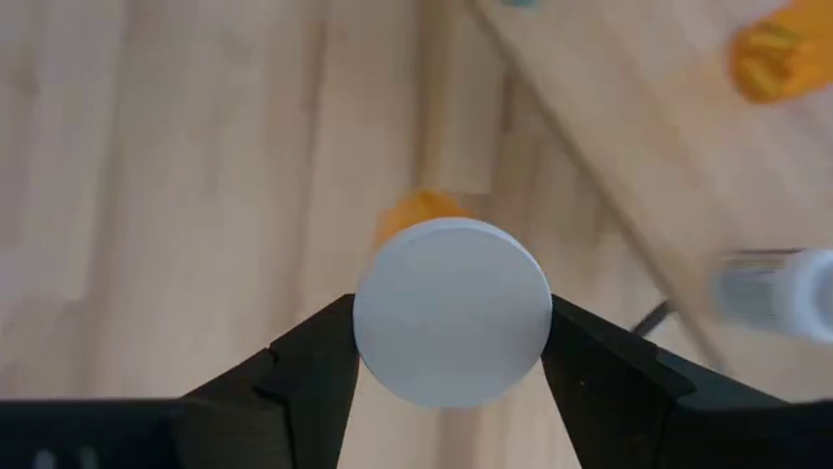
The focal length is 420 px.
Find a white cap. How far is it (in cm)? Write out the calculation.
Position in the image: (452, 306)
Edges: (354, 312), (551, 312)
Size in the image = 551 − 354 = 197 px
Real size ≈ 4.2 cm
Distance from the camera = focal length × real size ÷ size in the image = 420 × 4.2 ÷ 197 = 9.0 cm
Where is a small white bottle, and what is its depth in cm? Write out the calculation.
Position in the image: (773, 282)
Edges: (773, 250), (773, 331)
Size in the image = 331 − 250 = 81 px
Real size ≈ 3.2 cm
Distance from the camera = focal length × real size ÷ size in the image = 420 × 3.2 ÷ 81 = 16.6 cm
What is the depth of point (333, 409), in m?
0.08
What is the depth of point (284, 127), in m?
0.30
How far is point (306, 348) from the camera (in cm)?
7.4
